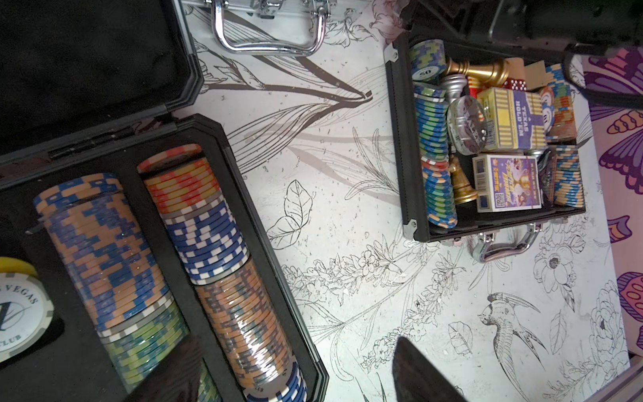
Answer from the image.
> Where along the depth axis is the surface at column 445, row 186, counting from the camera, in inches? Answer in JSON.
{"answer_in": 11.1}
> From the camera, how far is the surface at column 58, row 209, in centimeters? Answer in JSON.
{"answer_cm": 12.2}
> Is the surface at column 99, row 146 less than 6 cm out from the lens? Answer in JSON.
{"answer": false}
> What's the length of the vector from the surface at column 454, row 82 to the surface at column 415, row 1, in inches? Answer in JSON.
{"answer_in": 3.5}
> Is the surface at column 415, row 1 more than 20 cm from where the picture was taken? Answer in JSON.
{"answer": true}
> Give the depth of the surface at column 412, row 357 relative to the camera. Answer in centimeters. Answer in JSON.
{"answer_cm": 8.4}
